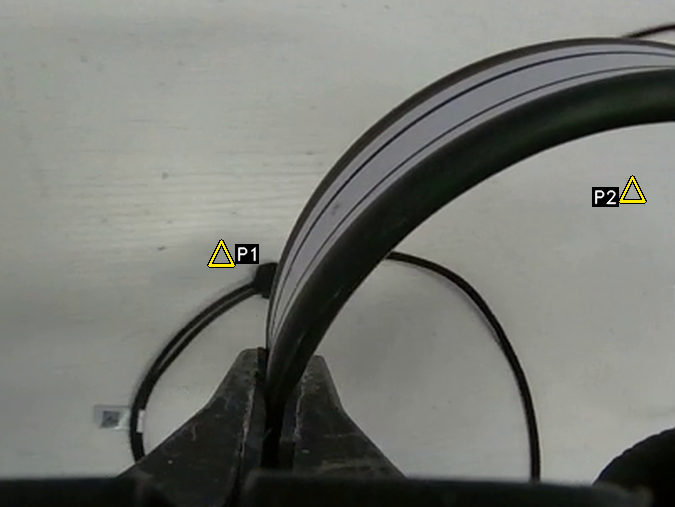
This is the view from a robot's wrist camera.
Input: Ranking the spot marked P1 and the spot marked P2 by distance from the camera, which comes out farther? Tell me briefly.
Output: The spot marked P2.
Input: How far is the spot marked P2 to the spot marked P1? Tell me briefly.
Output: That's roughly 9.8in.
